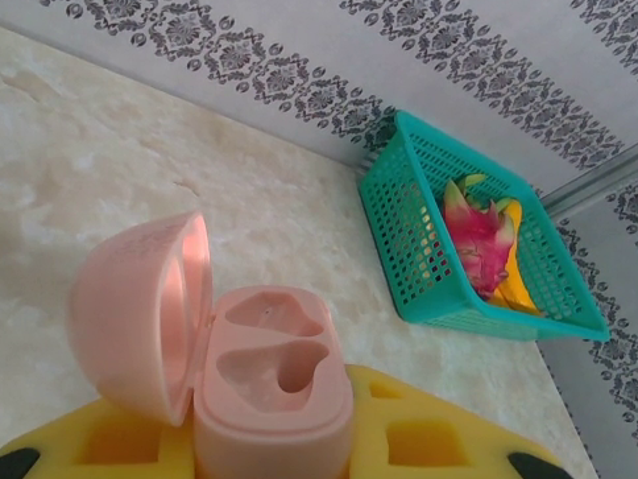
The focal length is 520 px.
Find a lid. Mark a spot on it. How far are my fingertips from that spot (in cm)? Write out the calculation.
Where the fingertips would meet: at (272, 395), depth ≈ 9.4 cm
Lid: at (140, 300), depth ≈ 7.0 cm
Forward = object depth − fingertip depth = 7.0 − 9.4 = -2.4 cm
Right of the fingertips ≈ -1.8 cm
Down from the fingertips ≈ -2.2 cm
Distance = √(forward² + right² + down²) = √((-2.4)² + (-1.8)² + (-2.2)²) = 3.7 cm
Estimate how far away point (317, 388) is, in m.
0.07
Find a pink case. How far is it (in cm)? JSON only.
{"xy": [260, 363], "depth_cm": 7.9}
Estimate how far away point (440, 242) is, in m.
0.51
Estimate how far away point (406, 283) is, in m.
0.57
